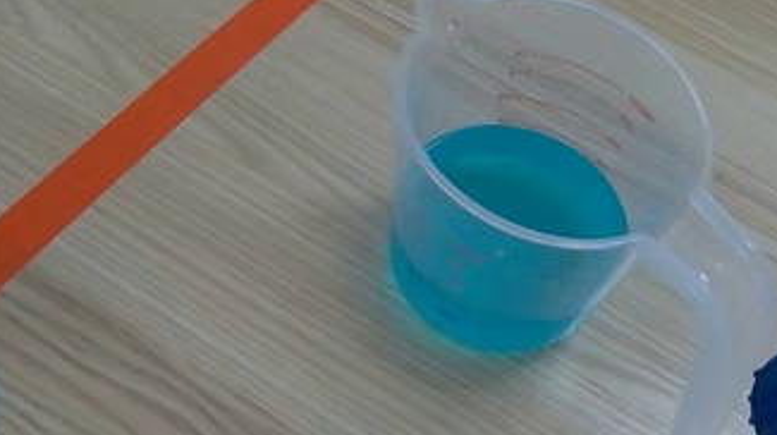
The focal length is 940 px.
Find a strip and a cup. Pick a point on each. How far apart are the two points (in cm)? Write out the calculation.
Strip: pixel (39, 216), depth ~ 32.0 cm
Cup: pixel (553, 132), depth ~ 32.6 cm
Gap across the image ~ 17.9 cm
Depth gap = 32.6 - 32.0 = 0.6 cm
Distance = sqrt(gap across the image**2 + depth gap**2) = sqrt(17.9**2 + 0.6**2) = 17.9 cm
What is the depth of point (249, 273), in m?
0.324
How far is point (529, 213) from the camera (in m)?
0.331
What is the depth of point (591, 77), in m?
0.306
